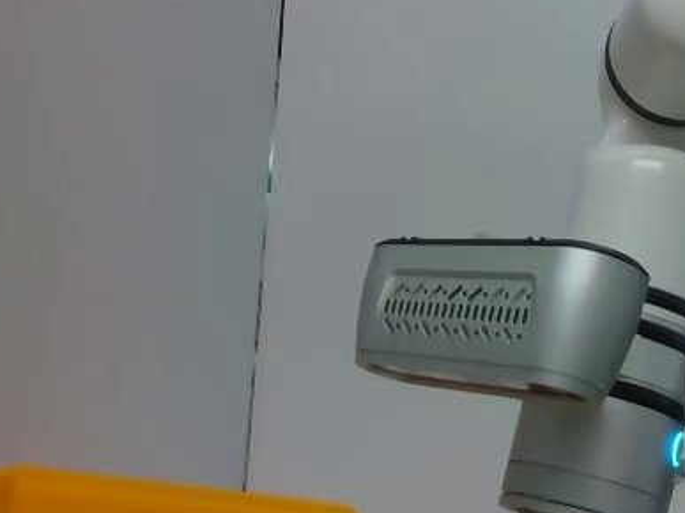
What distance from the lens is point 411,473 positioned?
89.7 centimetres

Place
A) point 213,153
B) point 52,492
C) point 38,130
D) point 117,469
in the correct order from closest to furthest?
1. point 52,492
2. point 38,130
3. point 117,469
4. point 213,153

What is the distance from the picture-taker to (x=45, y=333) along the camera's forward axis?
681 millimetres

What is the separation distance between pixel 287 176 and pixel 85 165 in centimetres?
25.9

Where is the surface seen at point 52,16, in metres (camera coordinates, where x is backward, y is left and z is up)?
(-0.674, 0.175, 0.145)

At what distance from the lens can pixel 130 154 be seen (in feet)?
2.474

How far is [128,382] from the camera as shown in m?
0.767

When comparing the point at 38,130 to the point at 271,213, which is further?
the point at 271,213

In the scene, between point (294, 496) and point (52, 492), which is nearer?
point (52, 492)

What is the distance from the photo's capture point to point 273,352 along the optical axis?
940 mm

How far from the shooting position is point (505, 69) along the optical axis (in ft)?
2.911

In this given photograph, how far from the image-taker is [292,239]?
36.94 inches

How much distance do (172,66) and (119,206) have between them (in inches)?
4.71

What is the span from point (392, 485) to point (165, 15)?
0.418 m

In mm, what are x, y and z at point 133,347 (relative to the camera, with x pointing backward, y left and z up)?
(-771, 146, -64)

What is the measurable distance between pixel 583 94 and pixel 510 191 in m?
0.097

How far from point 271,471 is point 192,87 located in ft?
1.103

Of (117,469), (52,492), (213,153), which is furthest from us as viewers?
(213,153)

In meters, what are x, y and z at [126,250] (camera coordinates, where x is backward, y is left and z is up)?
(-0.755, 0.148, 0.004)

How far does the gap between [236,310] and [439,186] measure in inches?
7.85

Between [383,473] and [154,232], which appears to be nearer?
[154,232]

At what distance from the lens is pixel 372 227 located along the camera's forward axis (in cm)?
91.7

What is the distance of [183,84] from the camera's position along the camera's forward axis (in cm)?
81.2
